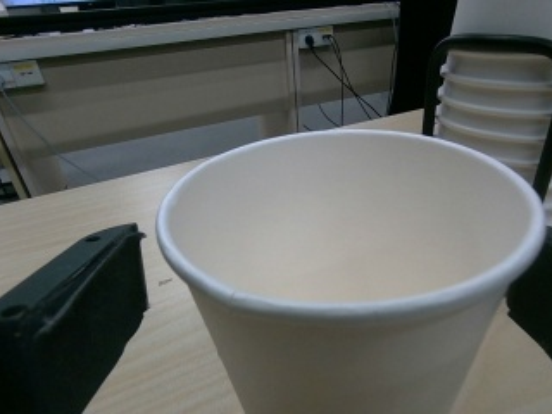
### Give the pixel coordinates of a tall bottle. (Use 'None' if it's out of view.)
None

### Say how much deeper point 11,254 sits than point 461,97. In mm, please. Answer in a sentence.
In this image, point 11,254 is behind point 461,97 by roughly 96 mm.

### distance from point 142,88 to the cup seen at 354,266? In mm, please. Answer in a sentence. (Use 'None' if it's out of view.)
From point 142,88 to the cup seen at 354,266 it is 1491 mm.

### How far off is point 109,356 from whoever took this picture? In mm, please. Answer in a sentence.
From where the picture was taken, point 109,356 is about 78 mm away.

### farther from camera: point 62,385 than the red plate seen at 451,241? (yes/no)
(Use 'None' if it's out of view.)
None

### Give the pixel coordinates of a small labelled wall plate. (Use 'None' if it's out of view.)
12,75

